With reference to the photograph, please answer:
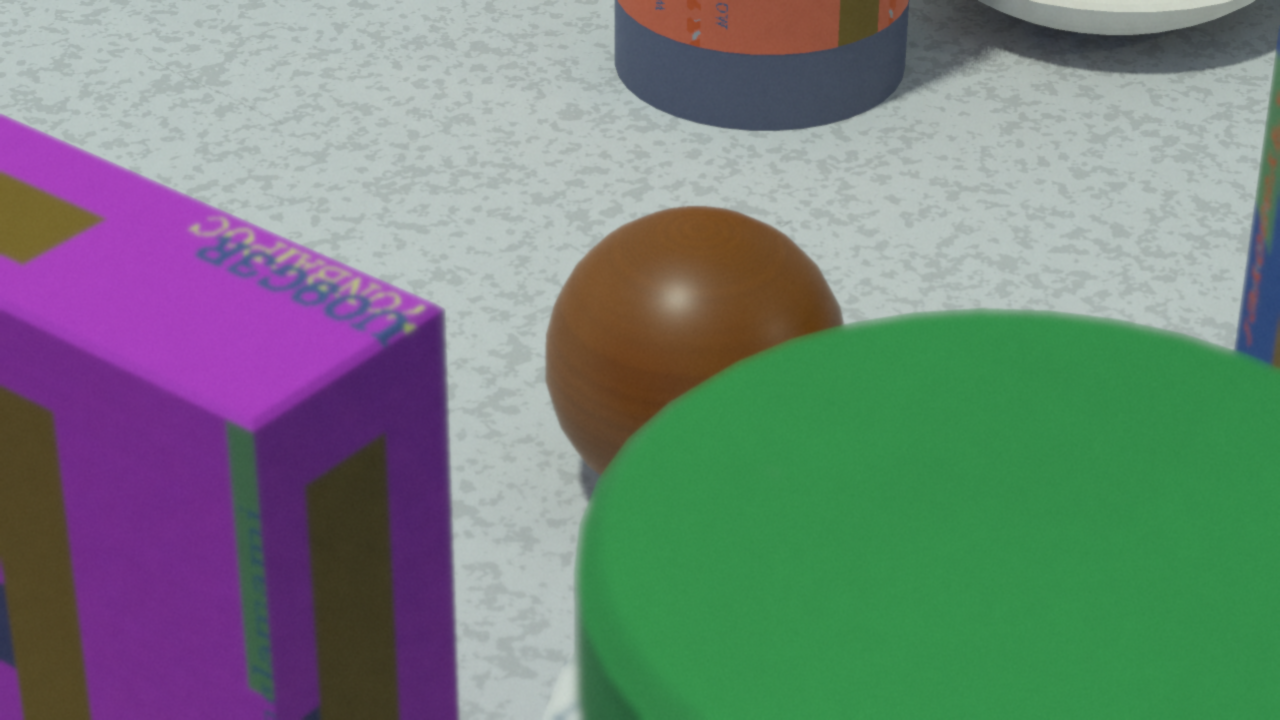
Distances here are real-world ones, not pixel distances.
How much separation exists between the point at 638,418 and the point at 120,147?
15.0 cm

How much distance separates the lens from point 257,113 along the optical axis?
52.1cm

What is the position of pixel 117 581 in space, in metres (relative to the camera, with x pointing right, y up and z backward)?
(-0.056, -0.024, -0.315)

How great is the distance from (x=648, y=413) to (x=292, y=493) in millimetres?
108

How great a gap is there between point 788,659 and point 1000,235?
11.83 inches

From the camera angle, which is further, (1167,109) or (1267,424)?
(1167,109)

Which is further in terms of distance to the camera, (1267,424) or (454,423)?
(454,423)

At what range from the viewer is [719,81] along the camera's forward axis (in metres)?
0.513

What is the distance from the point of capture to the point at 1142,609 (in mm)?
199

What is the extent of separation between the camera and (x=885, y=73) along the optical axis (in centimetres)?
52.3

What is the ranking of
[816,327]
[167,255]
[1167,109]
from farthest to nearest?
[1167,109]
[816,327]
[167,255]

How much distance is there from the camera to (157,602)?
0.312 meters

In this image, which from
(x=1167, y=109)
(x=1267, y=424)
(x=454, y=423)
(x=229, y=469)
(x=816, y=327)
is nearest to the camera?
(x=1267, y=424)

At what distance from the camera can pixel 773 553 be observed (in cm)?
20.4

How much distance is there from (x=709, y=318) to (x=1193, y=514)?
19.1cm

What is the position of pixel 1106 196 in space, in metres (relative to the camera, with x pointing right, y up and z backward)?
(0.079, 0.028, -0.498)

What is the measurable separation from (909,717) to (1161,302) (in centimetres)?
29.1

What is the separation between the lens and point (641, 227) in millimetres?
409

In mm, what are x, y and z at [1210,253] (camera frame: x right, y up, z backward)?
(93, 17, -483)

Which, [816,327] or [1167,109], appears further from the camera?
[1167,109]

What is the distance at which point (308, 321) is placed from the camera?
0.993 feet

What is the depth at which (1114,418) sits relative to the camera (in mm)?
218
